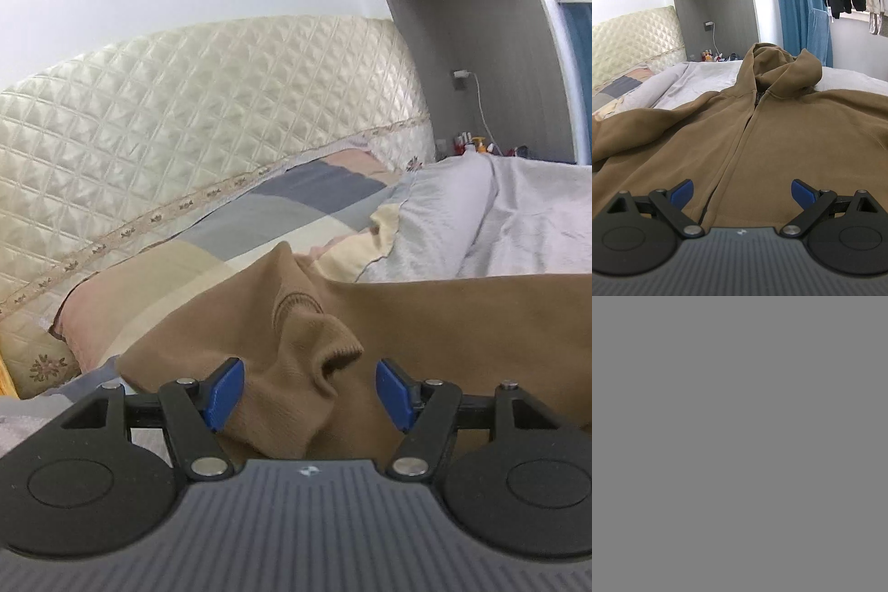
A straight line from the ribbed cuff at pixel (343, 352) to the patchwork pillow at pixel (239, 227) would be 39 cm long.
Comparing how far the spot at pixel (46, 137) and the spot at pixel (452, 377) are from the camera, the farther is the spot at pixel (46, 137).
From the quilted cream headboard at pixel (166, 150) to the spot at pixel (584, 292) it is 66 cm.
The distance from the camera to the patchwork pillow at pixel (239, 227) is 52 cm.
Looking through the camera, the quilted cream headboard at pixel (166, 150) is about 58 cm away.
